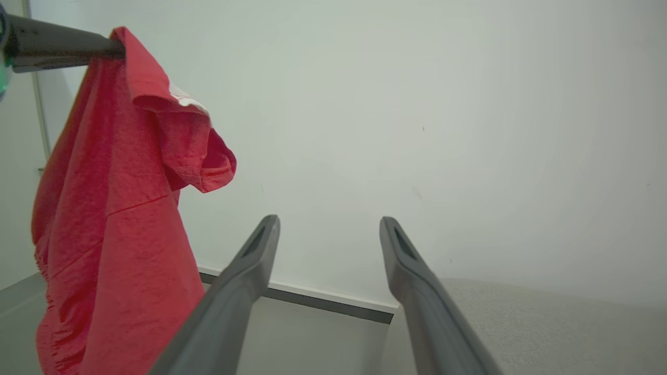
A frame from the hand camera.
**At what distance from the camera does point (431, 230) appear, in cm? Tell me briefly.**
Seen from the camera, point (431, 230) lies at a depth of 69.0 centimetres.

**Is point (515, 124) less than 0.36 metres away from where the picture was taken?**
No.

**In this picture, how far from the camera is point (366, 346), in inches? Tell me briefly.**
Point (366, 346) has a depth from the camera of 28.4 inches.

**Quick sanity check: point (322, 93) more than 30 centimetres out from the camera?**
Yes.

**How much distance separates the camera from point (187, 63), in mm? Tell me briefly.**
Measured from the camera, point (187, 63) is 669 millimetres away.

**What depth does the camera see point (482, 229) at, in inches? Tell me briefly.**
The camera is separated from point (482, 229) by 26.1 inches.

